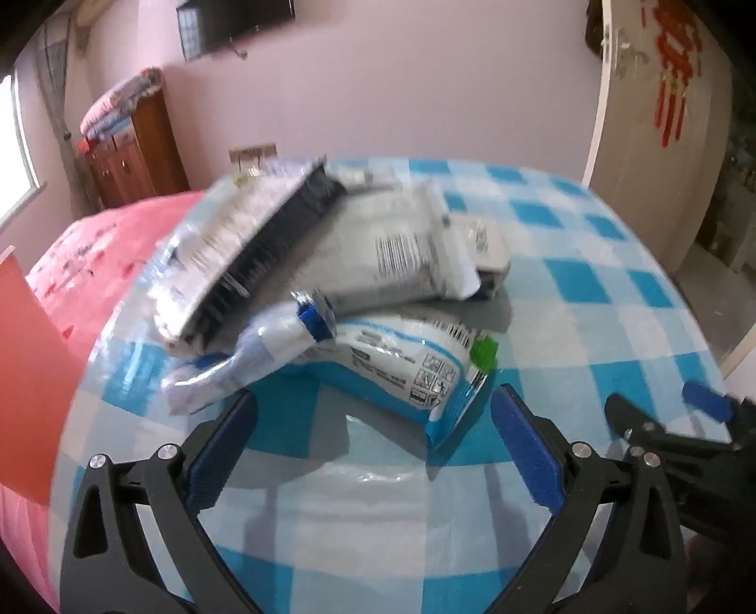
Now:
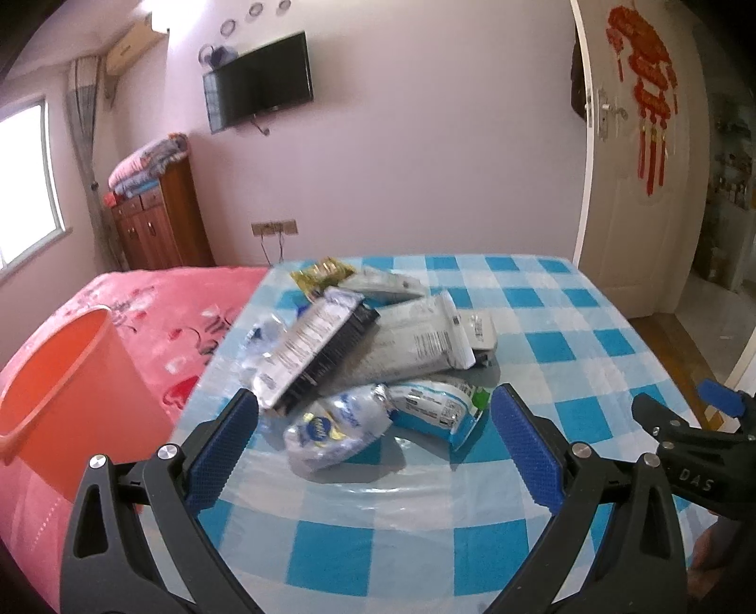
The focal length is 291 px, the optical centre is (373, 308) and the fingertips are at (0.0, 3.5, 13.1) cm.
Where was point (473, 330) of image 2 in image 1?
[473, 240]
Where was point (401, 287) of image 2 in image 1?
[365, 178]
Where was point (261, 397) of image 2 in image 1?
[165, 325]
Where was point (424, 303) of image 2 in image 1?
[397, 192]
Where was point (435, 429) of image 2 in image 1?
[403, 405]
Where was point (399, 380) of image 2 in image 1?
[346, 314]
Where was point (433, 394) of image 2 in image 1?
[403, 341]
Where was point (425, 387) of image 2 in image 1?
[388, 328]
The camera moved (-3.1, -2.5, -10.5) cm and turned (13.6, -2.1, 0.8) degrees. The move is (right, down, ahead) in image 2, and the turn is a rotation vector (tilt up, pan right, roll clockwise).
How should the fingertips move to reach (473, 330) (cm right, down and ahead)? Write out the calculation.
In image 1: (473, 240)
Lens distortion: too large to triangulate
Depth ≈ 29.5 cm
Right of the camera ≈ 10.6 cm
Down from the camera ≈ 2.4 cm
From the fingertips = (right, down, depth) - fingertips = (10.6, 2.4, 29.5) - (0.0, 3.5, 13.1) = (10.6, -1.1, 16.4) cm
Is that point where the fingertips would close? no
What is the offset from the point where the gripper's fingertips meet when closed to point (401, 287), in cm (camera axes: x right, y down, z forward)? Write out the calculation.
In image 1: (365, 178)
Lens distortion: too large to triangulate
Depth ≈ 33.1 cm
Right of the camera = (x - centre x) · depth / focal length = (401 - 373) · 33.1 / 291 = 3.2 cm
Down from the camera = (y - centre y) · depth / focal length = (287 - 308) · 33.1 / 291 = -2.4 cm
From the fingertips = (right, down, depth) - fingertips = (3.2, -2.4, 33.1) - (0.0, 3.5, 13.1) = (3.2, -5.9, 20.0) cm
Is that point where the fingertips would close? no
